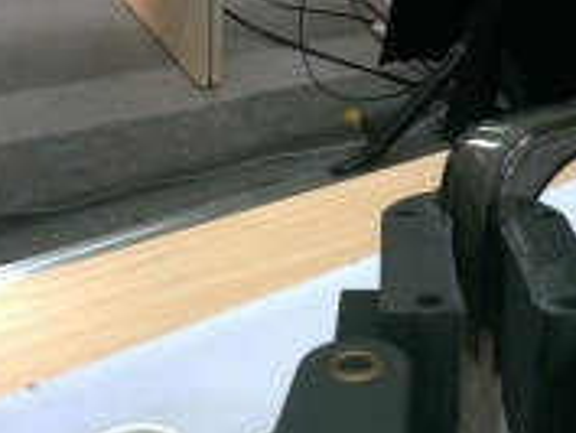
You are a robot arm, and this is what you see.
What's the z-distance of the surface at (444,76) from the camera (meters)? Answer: About 1.561 meters
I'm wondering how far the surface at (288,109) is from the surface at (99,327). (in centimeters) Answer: About 143.7 centimeters
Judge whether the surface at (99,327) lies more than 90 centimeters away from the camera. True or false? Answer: False
